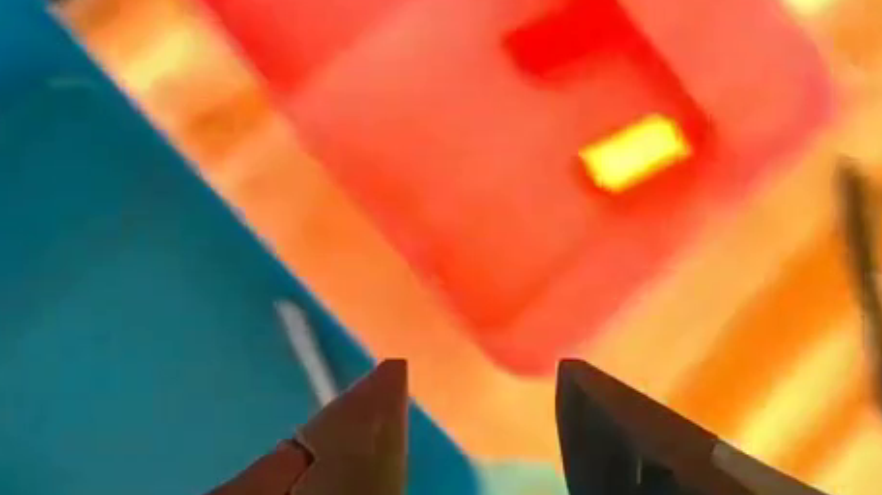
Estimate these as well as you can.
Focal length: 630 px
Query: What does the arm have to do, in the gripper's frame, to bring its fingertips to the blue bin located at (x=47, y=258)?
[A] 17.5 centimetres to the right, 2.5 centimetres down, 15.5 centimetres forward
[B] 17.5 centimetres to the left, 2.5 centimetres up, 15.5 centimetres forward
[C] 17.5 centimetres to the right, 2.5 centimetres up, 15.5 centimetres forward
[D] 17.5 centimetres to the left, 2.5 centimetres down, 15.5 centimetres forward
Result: [D] 17.5 centimetres to the left, 2.5 centimetres down, 15.5 centimetres forward
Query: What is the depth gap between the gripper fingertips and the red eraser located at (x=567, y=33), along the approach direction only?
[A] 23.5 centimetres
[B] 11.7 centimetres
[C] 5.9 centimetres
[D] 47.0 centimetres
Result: [A] 23.5 centimetres
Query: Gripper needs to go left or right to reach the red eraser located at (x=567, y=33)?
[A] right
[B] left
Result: [A] right
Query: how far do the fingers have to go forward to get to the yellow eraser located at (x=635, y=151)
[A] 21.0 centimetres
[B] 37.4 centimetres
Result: [A] 21.0 centimetres
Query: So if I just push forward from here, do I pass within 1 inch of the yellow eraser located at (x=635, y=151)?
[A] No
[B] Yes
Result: [A] No
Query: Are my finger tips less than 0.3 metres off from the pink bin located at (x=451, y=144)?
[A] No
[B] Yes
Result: [B] Yes
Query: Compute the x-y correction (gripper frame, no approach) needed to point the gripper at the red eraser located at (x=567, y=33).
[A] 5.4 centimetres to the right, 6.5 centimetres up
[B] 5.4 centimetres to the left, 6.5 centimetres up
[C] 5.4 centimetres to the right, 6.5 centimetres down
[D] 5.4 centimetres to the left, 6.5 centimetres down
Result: [A] 5.4 centimetres to the right, 6.5 centimetres up
